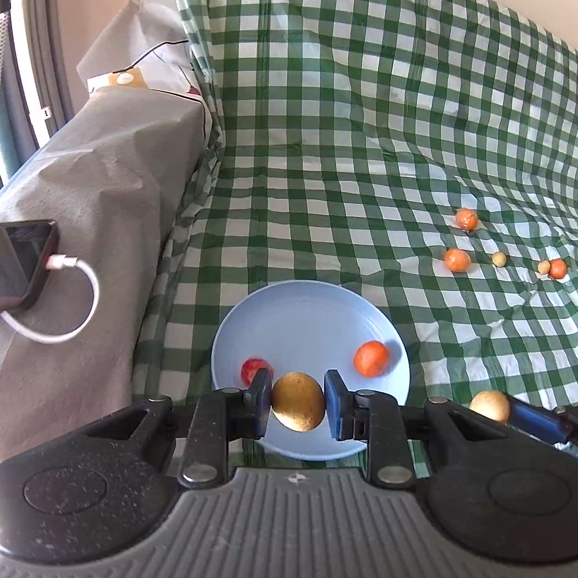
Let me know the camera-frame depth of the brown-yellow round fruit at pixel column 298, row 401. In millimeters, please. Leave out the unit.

124

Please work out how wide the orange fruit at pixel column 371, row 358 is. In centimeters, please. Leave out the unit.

4.2

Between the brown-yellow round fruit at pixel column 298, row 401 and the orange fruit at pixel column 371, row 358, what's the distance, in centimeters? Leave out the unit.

20.8

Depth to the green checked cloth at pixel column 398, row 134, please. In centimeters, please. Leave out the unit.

57.0

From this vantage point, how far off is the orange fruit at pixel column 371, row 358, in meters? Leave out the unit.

0.318

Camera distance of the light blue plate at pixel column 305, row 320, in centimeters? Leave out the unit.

36.5

